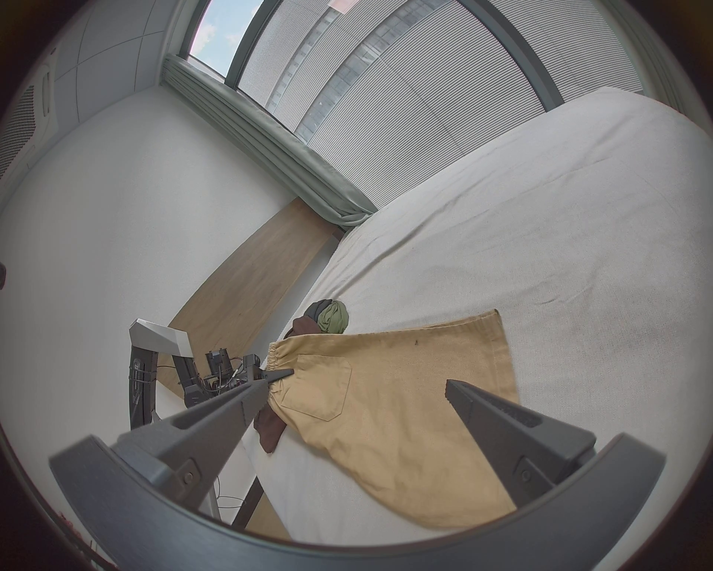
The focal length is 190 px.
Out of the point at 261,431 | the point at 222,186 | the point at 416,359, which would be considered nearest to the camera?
the point at 416,359

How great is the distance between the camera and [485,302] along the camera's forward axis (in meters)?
0.263

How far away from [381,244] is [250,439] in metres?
0.861

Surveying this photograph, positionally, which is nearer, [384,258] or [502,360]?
[502,360]

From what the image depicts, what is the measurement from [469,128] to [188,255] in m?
1.683

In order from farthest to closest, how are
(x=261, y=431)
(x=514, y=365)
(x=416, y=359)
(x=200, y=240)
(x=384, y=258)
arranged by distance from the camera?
1. (x=200, y=240)
2. (x=384, y=258)
3. (x=261, y=431)
4. (x=416, y=359)
5. (x=514, y=365)

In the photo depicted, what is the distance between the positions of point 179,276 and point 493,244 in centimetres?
127.0

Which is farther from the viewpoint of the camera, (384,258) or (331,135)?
(331,135)

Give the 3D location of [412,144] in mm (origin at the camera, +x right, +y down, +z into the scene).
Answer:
(337, -844, 963)

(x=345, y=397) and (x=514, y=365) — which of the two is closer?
(x=514, y=365)

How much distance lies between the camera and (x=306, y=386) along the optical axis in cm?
37.2

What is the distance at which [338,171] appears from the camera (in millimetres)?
1209

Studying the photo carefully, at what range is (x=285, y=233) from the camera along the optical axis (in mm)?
1216

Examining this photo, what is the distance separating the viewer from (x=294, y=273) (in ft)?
3.851

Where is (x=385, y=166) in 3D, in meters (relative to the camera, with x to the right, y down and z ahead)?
(0.194, -0.780, 1.120)

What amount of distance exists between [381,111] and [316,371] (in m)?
1.316

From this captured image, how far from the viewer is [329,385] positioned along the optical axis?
35.8cm

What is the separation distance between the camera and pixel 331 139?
1090 mm

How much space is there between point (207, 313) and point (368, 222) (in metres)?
1.090

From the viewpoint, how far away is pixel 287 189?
1.328 m

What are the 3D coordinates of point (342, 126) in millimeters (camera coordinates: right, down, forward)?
(-82, -1015, 1005)

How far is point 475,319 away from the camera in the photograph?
0.823ft

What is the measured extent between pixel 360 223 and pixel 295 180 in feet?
1.811
